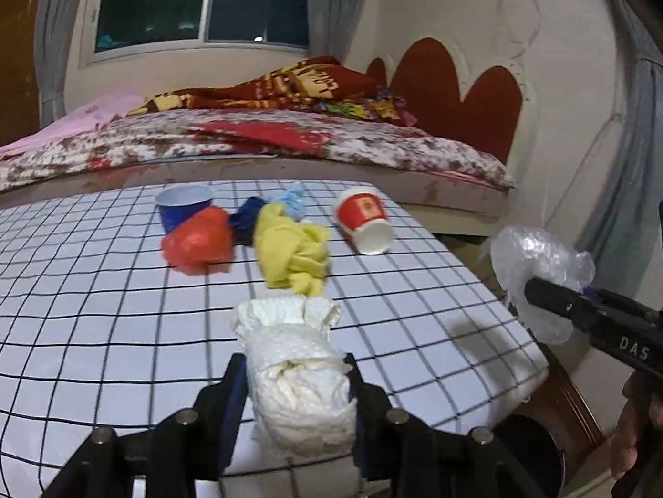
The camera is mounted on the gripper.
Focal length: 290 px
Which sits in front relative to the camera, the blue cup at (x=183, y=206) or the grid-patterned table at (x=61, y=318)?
grid-patterned table
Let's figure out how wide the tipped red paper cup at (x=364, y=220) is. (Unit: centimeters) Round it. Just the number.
6
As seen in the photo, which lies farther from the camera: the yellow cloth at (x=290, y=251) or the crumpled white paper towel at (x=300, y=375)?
yellow cloth
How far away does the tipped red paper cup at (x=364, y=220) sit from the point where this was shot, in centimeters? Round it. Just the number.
35
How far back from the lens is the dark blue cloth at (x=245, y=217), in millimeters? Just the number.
328
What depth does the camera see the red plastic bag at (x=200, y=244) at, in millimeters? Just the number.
285
